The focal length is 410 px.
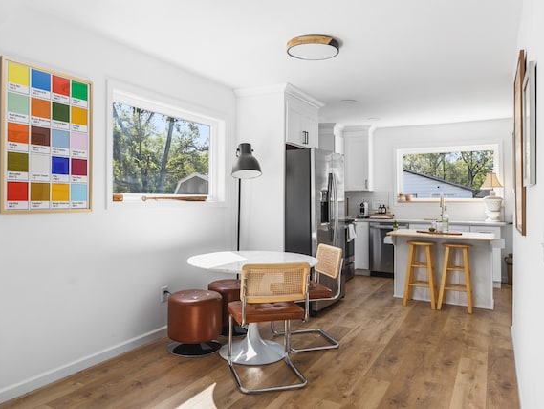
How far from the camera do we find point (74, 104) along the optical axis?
9.35 feet

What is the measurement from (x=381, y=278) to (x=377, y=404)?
4.10m

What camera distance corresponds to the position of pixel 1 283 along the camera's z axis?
2.43 metres

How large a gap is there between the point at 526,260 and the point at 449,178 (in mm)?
4843

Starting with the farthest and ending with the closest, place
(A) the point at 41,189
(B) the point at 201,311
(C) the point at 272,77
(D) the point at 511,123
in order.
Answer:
(D) the point at 511,123
(C) the point at 272,77
(B) the point at 201,311
(A) the point at 41,189

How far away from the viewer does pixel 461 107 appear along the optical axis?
5515mm

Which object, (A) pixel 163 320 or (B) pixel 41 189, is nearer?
(B) pixel 41 189

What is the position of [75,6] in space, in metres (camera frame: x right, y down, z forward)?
(-1.25, -1.26, 2.58)

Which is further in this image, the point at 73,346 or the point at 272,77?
the point at 272,77

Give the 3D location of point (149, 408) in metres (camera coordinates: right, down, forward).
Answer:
(-0.72, 1.19, 2.39)

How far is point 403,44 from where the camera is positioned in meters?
3.25

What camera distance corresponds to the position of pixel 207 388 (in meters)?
2.64

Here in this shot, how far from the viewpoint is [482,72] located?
3.99 meters

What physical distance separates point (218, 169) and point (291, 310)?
6.79 ft

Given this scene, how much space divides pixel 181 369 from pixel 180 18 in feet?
8.06

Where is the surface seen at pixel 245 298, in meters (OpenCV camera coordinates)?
(-0.18, 0.61, 2.69)

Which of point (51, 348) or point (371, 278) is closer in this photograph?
point (51, 348)

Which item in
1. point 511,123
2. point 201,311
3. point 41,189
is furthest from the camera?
point 511,123

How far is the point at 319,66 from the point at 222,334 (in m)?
2.59

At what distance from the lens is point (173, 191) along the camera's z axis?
13.0ft

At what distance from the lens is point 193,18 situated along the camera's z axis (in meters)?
2.78

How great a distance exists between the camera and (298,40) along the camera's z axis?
3117mm

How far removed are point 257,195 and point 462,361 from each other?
2.46 meters
